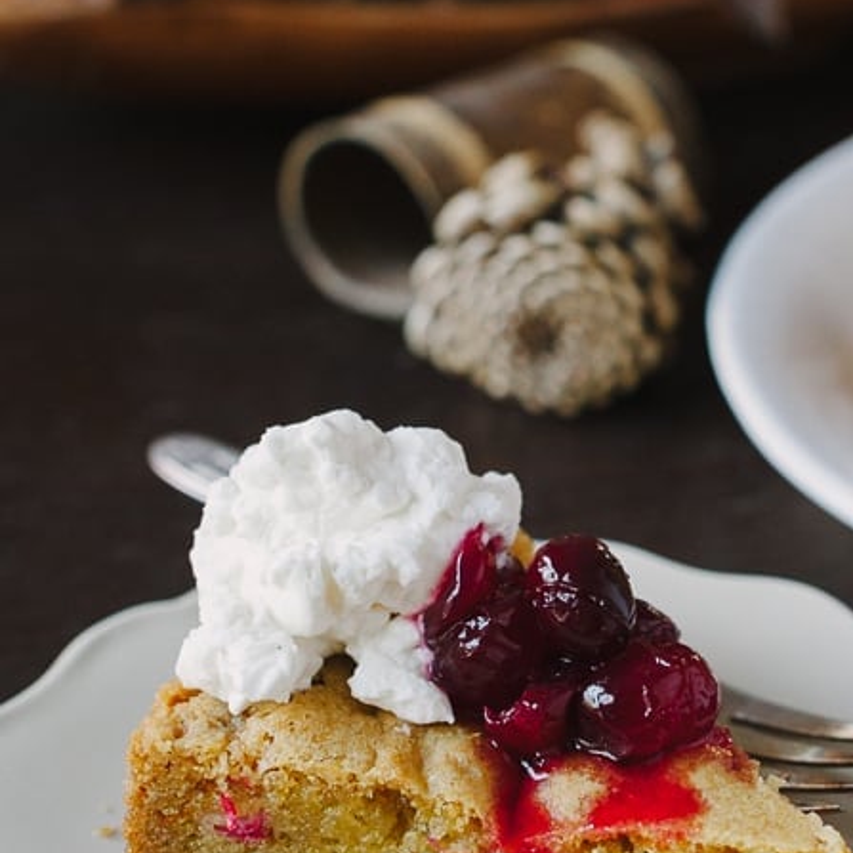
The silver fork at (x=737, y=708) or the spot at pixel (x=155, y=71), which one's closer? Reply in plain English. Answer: The spot at pixel (x=155, y=71) and the silver fork at (x=737, y=708) differ in depth, and the closer of them is the silver fork at (x=737, y=708).
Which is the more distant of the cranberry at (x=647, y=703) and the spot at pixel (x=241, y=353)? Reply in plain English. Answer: Comparing the spot at pixel (x=241, y=353) and the cranberry at (x=647, y=703), the more distant object is the spot at pixel (x=241, y=353).
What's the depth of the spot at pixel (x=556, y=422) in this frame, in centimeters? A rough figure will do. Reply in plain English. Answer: From the viewpoint of this photo, the spot at pixel (x=556, y=422) is 59 centimeters away.
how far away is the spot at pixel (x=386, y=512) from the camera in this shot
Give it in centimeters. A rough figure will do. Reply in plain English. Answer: The camera sees the spot at pixel (x=386, y=512) at a depth of 43 centimeters.
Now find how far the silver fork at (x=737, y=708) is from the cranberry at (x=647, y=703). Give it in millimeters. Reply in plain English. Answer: Measured in 3D, the distance from the cranberry at (x=647, y=703) to the silver fork at (x=737, y=708) is 35 millimeters.
